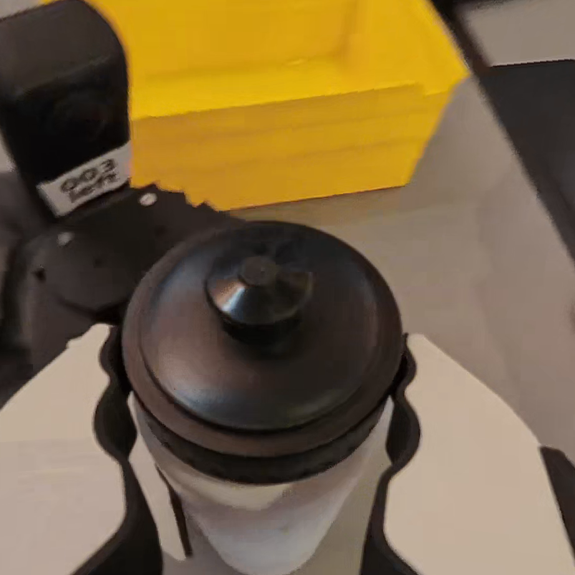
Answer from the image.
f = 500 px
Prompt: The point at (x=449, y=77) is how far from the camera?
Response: 14.9 in

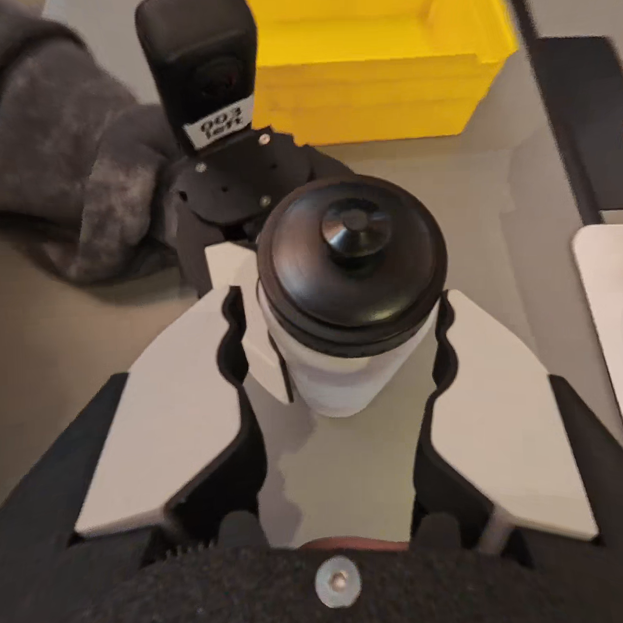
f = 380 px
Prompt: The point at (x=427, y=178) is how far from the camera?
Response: 15.4 in

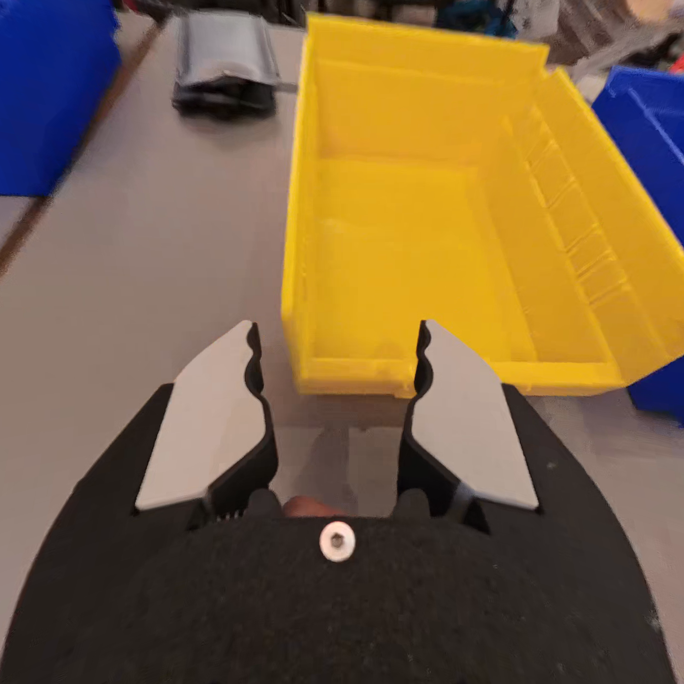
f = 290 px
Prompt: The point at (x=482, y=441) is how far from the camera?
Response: 2.8 in

